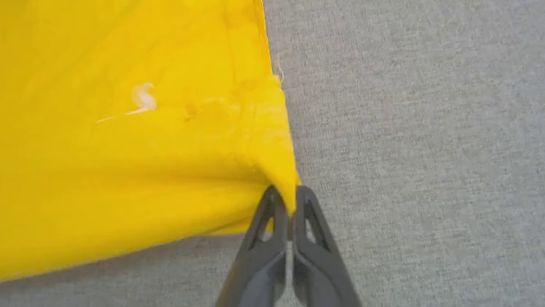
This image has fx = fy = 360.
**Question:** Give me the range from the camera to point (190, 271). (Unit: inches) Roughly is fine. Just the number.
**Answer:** 6

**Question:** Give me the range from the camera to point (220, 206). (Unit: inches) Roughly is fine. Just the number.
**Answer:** 5

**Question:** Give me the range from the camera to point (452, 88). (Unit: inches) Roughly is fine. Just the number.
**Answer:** 7

